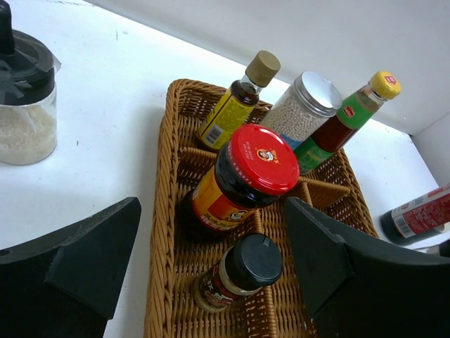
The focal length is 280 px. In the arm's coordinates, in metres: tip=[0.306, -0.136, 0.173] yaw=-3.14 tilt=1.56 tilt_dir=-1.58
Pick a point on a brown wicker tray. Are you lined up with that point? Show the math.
Brown wicker tray: at (272, 313)
Spot straight below the gripper: (157, 263)
Gap right in the image ≈ 0.106 m
Gap up in the image ≈ -0.028 m
Image right, in the arm's axes = (cos(yaw), sin(yaw)) = (cos(-3.14), sin(-3.14)) = (-1.000, -0.002)
Image up, in the arm's axes = (-sin(yaw), cos(yaw)) = (0.002, -1.000)
Move = gap right * image right + gap up * image up = 0.106 * (-1.000, -0.002) + (-0.028) * (0.002, -1.000) = (-0.106, 0.028) m
Target = tip + move = (0.306, -0.136) + (-0.106, 0.028) = (0.200, -0.108) m
Length of the move = sqrt((-0.106)^2 + 0.028^2) = 0.110 m
Lined up (within 0.02 m)? 0.110 >= 0.02, so no
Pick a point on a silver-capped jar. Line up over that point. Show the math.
Silver-capped jar: at (311, 100)
Spot straight below the gripper: (157, 263)
Gap right in the image ≈ 0.113 m
Gap up in the image ≈ 0.158 m
Image right, in the arm's axes = (cos(yaw), sin(yaw)) = (cos(-3.14), sin(-3.14)) = (-1.000, -0.002)
Image up, in the arm's axes = (-sin(yaw), cos(yaw)) = (0.002, -1.000)
Move = gap right * image right + gap up * image up = 0.113 * (-1.000, -0.002) + 0.158 * (0.002, -1.000) = (-0.113, -0.158) m
Target = tip + move = (0.306, -0.136) + (-0.113, -0.158) = (0.193, -0.294) m
Length of the move = sqrt((-0.113)^2 + (-0.158)^2) = 0.194 m
Already lined up (within 0.02 m)? 0.194 >= 0.02, so no
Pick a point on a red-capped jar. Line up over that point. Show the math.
Red-capped jar: at (255, 169)
Spot straight below the gripper: (157, 263)
Gap right in the image ≈ 0.043 m
Gap up in the image ≈ 0.051 m
Image right, in the arm's axes = (cos(yaw), sin(yaw)) = (cos(-3.14), sin(-3.14)) = (-1.000, -0.002)
Image up, in the arm's axes = (-sin(yaw), cos(yaw)) = (0.002, -1.000)
Move = gap right * image right + gap up * image up = 0.043 * (-1.000, -0.002) + 0.051 * (0.002, -1.000) = (-0.043, -0.051) m
Target = tip + move = (0.306, -0.136) + (-0.043, -0.051) = (0.263, -0.187) m
Length of the move = sqrt((-0.043)^2 + (-0.051)^2) = 0.067 m
Already lined up (within 0.02 m)? 0.067 >= 0.02, so no
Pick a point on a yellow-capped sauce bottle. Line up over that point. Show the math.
Yellow-capped sauce bottle: at (235, 105)
Spot straight below the gripper: (157, 263)
Gap right in the image ≈ 0.050 m
Gap up in the image ≈ 0.173 m
Image right, in the arm's axes = (cos(yaw), sin(yaw)) = (cos(-3.14), sin(-3.14)) = (-1.000, -0.002)
Image up, in the arm's axes = (-sin(yaw), cos(yaw)) = (0.002, -1.000)
Move = gap right * image right + gap up * image up = 0.050 * (-1.000, -0.002) + 0.173 * (0.002, -1.000) = (-0.050, -0.173) m
Target = tip + move = (0.306, -0.136) + (-0.050, -0.173) = (0.256, -0.309) m
Length of the move = sqrt((-0.050)^2 + (-0.173)^2) = 0.180 m
Already lined up (within 0.02 m)? 0.180 >= 0.02, so no
